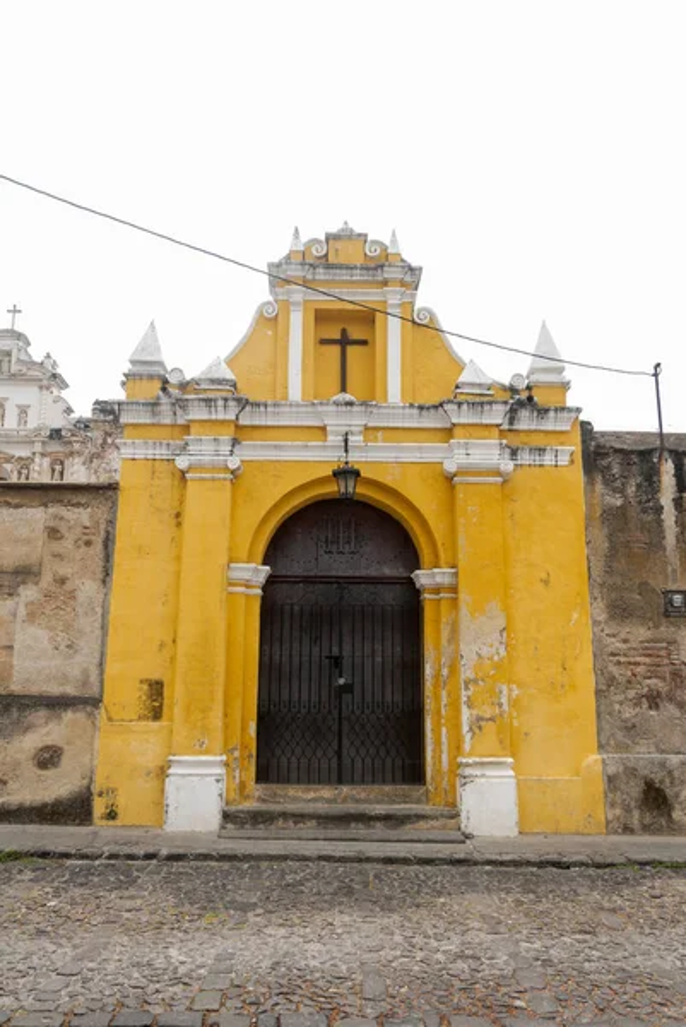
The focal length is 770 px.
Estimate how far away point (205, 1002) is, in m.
4.027
